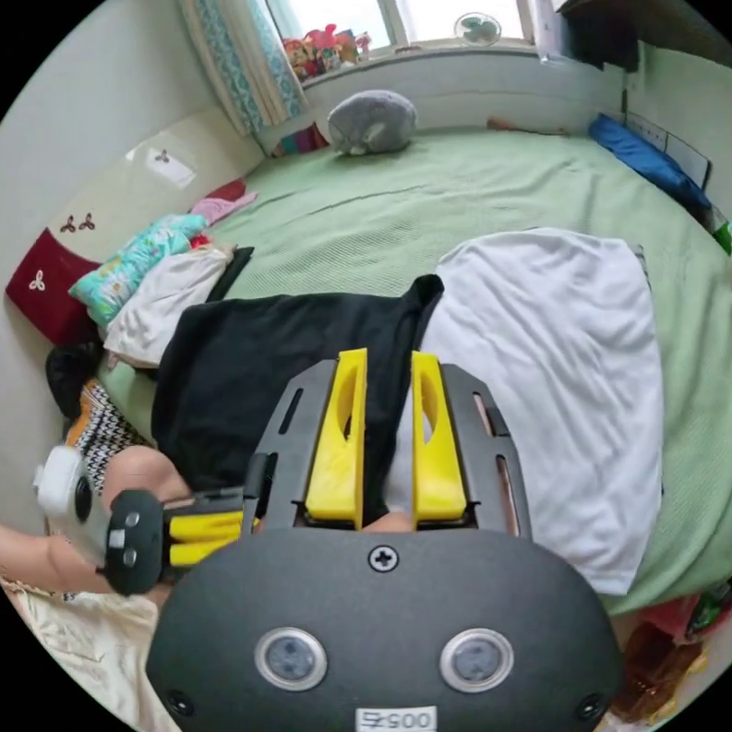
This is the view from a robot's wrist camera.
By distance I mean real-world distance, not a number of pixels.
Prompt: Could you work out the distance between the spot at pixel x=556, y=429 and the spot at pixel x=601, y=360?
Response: 86 millimetres

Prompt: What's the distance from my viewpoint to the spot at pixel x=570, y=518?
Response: 150 millimetres

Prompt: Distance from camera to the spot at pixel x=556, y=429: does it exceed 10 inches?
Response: no

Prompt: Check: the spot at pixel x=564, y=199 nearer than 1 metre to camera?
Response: yes

